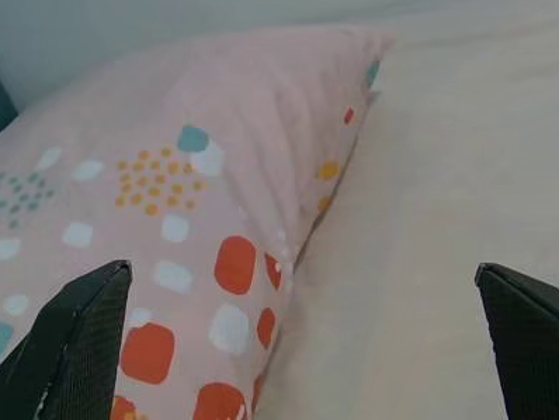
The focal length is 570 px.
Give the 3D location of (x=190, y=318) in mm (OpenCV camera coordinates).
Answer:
(-48, 57, 300)

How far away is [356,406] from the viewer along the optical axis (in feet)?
1.173

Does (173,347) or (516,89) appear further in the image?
(516,89)

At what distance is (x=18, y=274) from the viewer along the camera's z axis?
30.5 cm

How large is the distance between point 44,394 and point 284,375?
0.327 meters

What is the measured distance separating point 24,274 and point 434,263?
0.292 m

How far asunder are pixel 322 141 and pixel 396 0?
54.2cm

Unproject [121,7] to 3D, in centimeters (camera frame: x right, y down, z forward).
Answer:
(-25.6, -32.7, 90.6)

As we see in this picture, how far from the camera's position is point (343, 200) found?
52.5cm

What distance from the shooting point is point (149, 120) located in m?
0.401

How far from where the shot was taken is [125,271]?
0.351 ft

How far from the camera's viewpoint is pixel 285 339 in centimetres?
40.8

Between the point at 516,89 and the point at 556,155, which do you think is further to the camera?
the point at 516,89

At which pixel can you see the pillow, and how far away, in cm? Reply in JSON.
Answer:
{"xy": [124, 232], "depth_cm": 33.0}

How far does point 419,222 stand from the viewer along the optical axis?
480 millimetres

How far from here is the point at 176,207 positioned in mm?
349

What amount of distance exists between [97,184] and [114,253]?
0.198 ft
